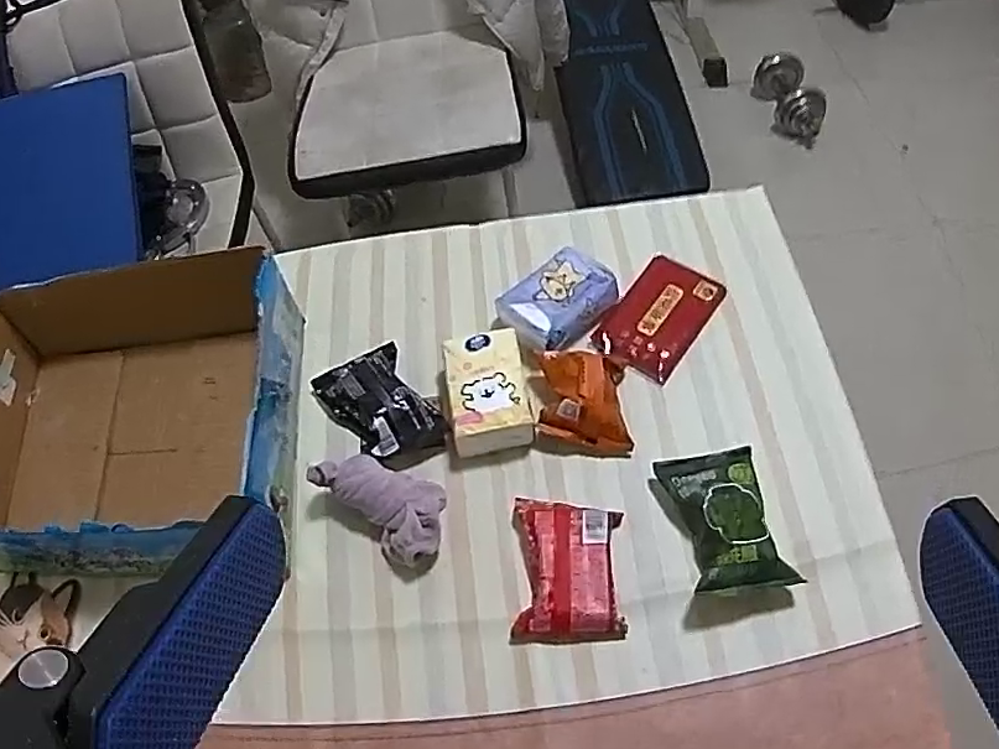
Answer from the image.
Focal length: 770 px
**Question:** If a text caption were centered exactly between the orange pack at (581, 398) and the purple soft toy at (386, 503), on which side of the caption would the purple soft toy at (386, 503) be: right or left?
**Answer:** Left

**Question:** Looking from the camera, where would a wedge on the blue tissue pack at (556, 298) stop it from drifting sideways into the black pack at (376, 398), left or right?
**Answer:** Left

**Question:** To list the purple soft toy at (386, 503) ahead of the blue tissue pack at (556, 298) when naming things across the image from one edge to the other, which edge, left or right, do you begin at?
**Answer:** Left

